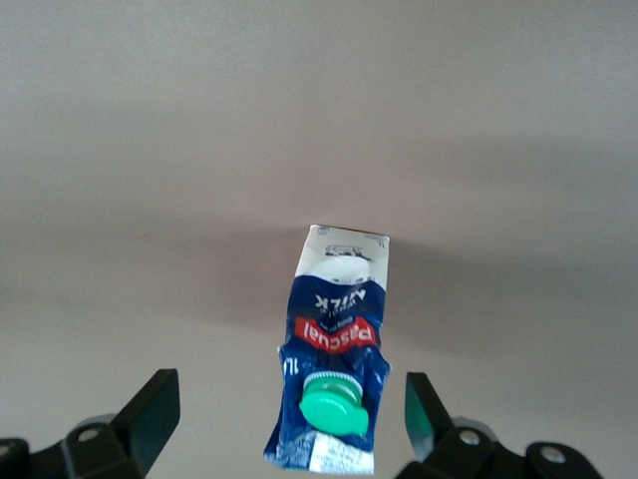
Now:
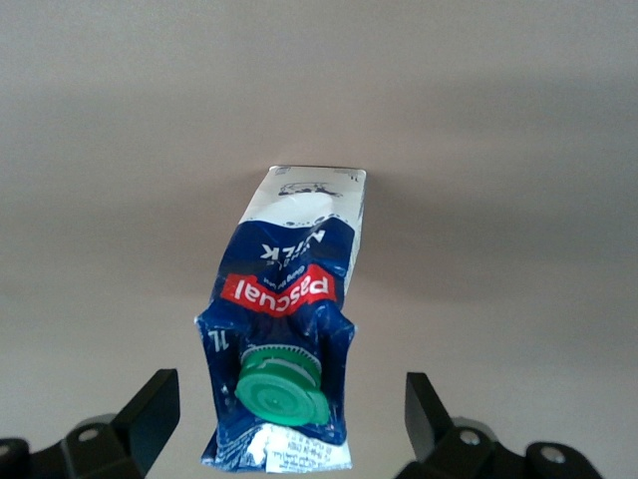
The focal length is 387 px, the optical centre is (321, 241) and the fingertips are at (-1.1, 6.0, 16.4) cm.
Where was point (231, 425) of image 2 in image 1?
[291, 430]
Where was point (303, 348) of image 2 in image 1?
[353, 378]
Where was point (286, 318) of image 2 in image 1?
[339, 355]
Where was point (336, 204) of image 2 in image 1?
[371, 268]
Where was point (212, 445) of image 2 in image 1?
[272, 444]
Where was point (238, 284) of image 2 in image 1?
[305, 326]
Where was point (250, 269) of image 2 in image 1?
[310, 314]
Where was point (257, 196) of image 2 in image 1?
[306, 252]
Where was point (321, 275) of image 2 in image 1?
[365, 326]
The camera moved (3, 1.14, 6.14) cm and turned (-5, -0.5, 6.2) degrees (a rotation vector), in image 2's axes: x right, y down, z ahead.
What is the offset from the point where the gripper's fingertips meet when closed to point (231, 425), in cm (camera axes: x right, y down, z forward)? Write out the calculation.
Same point in image 1: (291, 430)
Lens distortion: small
With the camera's turn undone = (291, 430) rotated by (5, 0.5, -6.2) degrees = (313, 392)
Shift in x = 313 - 231 = 82 px
Pixels from centre = 313 - 321 = -8 px
Depth = (focal length * move right - pixels from centre * move ahead) / shift = (387 * 3 - (-8) * 6.14) / 82 = (1161 - (-49.12)) / 82 = 1210.12 / 82 = 14.8 cm
Right of the camera = (x - centre x) * depth / focal length = (231 - 321) * 14.8 / 387 = -3.4 cm
Down from the camera = (y - centre y) * depth / focal length = (425 - 241) * 14.8 / 387 = 7.0 cm
Offset = (right, down, depth) - fingertips = (-3.4, 7.0, 14.8) - (-1.1, 6.0, 16.4) = (-2.3, 1.0, -1.6) cm
If I closed now, would that point be between the fingertips? maybe
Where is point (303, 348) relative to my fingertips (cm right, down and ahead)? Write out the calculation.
Same point in image 1: (353, 378)
Lens distortion: small
With the camera's turn undone = (353, 378) rotated by (5, 0.5, -6.2) degrees = (368, 337)
Shift in x = 368 - 303 = 65 px
Pixels from centre = 368 - 321 = 47 px
Depth = (focal length * move right - pixels from centre * move ahead) / shift = (387 * 3 - 47 * 6.14) / 65 = (1161 - 288.58) / 65 = 872.42 / 65 = 13.4 cm
Right of the camera = (x - centre x) * depth / focal length = (303 - 321) * 13.4 / 387 = -0.6 cm
Down from the camera = (y - centre y) * depth / focal length = (348 - 241) * 13.4 / 387 = 3.7 cm
Offset = (right, down, depth) - fingertips = (-0.6, 3.7, 13.4) - (-1.1, 6.0, 16.4) = (0.5, -2.3, -3.0) cm
If I closed now, would that point be between the fingertips? no
